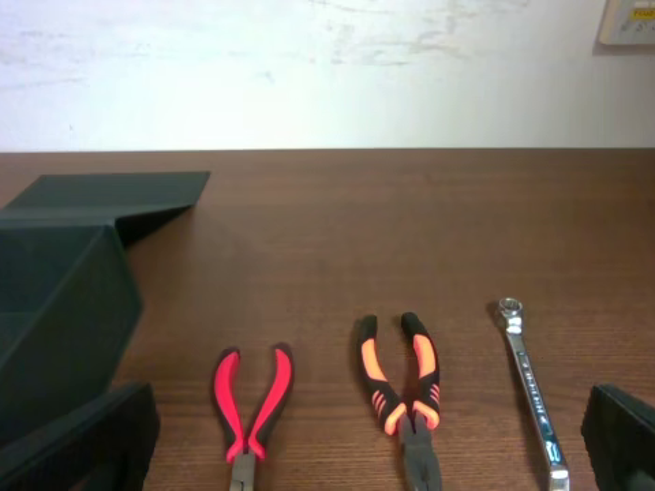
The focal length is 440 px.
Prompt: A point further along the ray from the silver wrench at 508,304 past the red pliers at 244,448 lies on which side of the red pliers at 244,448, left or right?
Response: left

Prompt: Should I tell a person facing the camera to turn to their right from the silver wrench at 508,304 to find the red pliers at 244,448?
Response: yes

